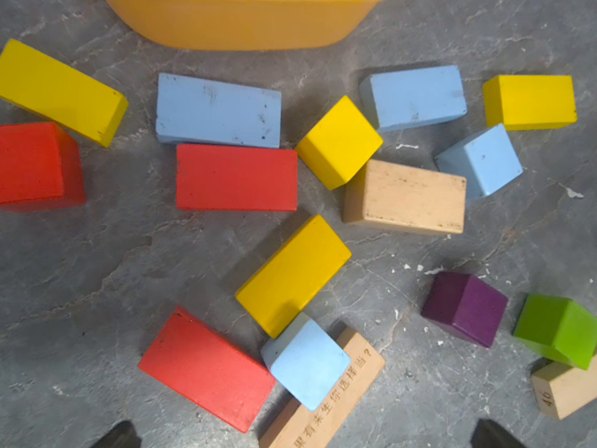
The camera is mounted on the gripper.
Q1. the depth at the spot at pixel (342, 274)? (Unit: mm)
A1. 204 millimeters

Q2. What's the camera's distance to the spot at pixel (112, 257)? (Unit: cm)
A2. 17.6 centimeters

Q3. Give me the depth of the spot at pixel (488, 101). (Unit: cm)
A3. 23.1 centimeters

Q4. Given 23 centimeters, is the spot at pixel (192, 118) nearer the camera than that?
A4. Yep

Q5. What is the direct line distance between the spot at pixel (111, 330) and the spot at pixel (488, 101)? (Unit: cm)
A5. 25.5 centimeters

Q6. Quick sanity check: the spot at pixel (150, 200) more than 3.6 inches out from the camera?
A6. Yep

